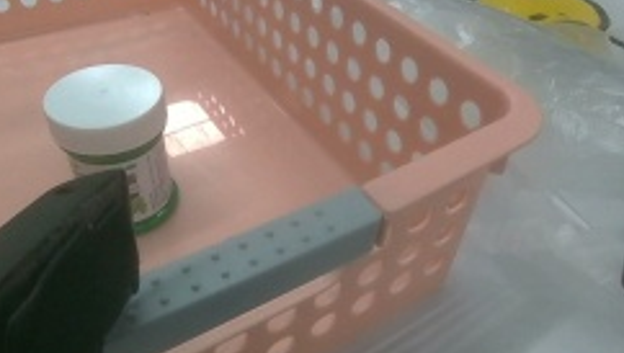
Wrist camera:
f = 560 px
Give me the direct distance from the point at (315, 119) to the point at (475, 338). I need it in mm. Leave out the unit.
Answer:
118
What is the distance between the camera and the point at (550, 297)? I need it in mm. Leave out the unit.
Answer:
210
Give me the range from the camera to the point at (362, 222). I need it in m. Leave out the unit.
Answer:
0.12
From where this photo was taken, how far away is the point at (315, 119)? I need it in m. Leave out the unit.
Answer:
0.26
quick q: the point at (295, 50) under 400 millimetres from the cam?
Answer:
yes
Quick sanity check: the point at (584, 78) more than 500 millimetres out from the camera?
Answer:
no
